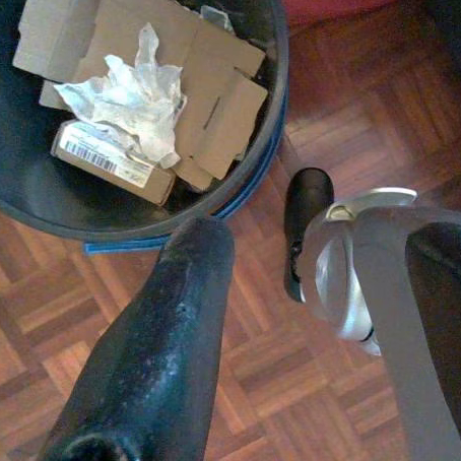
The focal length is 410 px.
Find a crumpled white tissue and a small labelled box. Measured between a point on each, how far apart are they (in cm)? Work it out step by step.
Crumpled white tissue: pixel (118, 89), depth ≈ 44.3 cm
Small labelled box: pixel (112, 160), depth ≈ 44.2 cm
Difference in the image plane ≈ 7.8 cm
Depth difference = 44.3 - 44.2 = 0.1 cm
Total distance = sqrt(difference in the image plane^2 + depth difference^2) = sqrt(7.8^2 + 0.1^2) = 7.8 cm
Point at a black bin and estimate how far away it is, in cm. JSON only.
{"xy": [274, 86], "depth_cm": 35.0}
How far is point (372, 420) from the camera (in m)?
0.65
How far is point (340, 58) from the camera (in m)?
0.61
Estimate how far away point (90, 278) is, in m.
0.63
